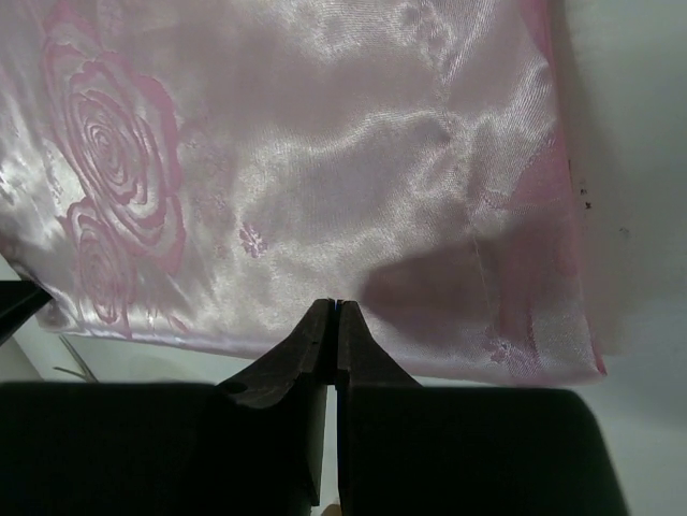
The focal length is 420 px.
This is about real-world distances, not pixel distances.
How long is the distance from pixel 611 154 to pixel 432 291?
0.070m

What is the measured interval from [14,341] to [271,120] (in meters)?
0.809

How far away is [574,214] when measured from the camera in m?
0.113

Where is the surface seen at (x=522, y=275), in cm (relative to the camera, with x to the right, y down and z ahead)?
(5.1, 0.6, 12.8)

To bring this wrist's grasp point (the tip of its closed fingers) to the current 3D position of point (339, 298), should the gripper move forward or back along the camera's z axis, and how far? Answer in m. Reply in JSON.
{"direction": "forward", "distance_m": 0.027}

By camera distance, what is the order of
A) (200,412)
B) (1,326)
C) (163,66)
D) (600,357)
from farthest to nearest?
(1,326)
(163,66)
(600,357)
(200,412)

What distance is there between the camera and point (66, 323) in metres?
0.422

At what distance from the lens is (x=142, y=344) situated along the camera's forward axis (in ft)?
1.098

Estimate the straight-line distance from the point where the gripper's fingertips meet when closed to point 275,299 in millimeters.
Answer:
63

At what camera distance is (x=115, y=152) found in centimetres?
22.6

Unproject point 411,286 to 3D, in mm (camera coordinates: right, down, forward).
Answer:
(21, 11, 153)

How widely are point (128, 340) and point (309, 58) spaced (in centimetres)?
30.8

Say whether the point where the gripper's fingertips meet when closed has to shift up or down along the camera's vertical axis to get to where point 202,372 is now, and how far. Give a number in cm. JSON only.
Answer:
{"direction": "down", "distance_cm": 6.3}

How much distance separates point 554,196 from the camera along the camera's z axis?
0.369 feet

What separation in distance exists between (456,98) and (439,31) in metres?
0.018

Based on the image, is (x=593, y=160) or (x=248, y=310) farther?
(x=248, y=310)

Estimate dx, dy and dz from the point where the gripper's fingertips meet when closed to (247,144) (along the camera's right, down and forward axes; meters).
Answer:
(-0.036, -0.062, 0.016)

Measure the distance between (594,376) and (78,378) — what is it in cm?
62.3

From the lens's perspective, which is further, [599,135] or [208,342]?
[208,342]

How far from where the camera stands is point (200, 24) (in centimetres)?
14.8

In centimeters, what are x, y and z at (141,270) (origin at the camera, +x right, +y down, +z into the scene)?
(-14.1, 1.0, 27.8)

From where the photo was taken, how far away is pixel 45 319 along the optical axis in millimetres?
459

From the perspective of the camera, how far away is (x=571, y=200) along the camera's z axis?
0.111 meters

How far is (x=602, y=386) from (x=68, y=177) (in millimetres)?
317

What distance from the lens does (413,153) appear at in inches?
5.11

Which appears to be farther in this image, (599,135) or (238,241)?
(238,241)

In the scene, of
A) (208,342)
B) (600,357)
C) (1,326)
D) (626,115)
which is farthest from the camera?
(1,326)
